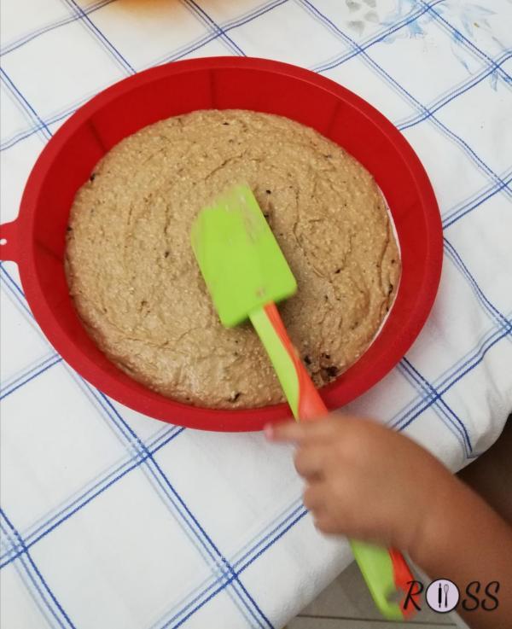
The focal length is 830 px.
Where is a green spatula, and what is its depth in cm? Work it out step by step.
Position in the image: (253, 298)
Endpoints: (215, 202), (399, 619)
Apparent size = sqrt((399 - 215)**2 + (619 - 202)**2) = 456 px
True size ~ 27.0 cm
Distance = focal length * true size / apparent size = 830 * 27.0 / 456 = 49.1 cm
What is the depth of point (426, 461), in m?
0.466
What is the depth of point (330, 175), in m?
0.570
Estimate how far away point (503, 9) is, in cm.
67.1
